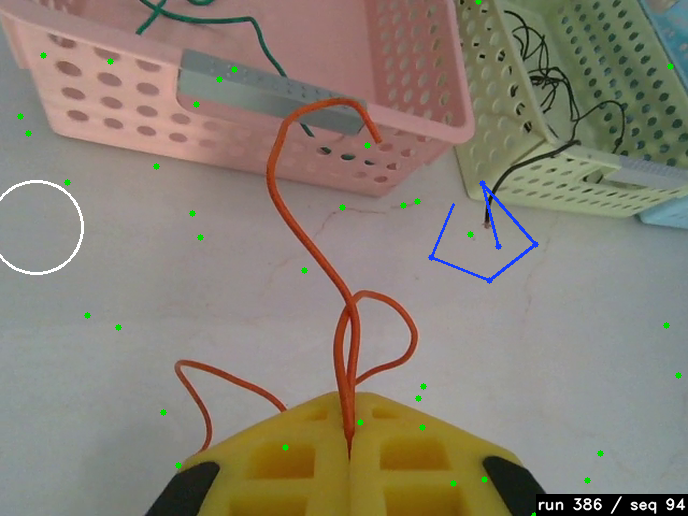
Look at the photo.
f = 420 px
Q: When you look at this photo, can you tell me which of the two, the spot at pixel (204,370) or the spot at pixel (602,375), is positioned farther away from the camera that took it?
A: spot at pixel (602,375)
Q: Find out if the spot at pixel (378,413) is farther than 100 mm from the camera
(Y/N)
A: N.
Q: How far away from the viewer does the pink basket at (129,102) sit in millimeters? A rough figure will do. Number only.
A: 186
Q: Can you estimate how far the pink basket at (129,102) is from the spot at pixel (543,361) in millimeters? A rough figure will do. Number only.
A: 289
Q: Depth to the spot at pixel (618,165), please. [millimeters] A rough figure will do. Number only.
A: 266
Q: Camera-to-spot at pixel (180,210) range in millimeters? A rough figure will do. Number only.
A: 224
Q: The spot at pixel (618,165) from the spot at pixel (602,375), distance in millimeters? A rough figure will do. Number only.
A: 151
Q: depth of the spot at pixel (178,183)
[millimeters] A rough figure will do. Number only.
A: 229
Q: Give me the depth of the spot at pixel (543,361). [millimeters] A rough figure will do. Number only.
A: 287
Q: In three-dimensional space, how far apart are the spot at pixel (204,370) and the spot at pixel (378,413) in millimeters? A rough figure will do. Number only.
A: 141
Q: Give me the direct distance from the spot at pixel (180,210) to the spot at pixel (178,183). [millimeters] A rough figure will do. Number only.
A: 16
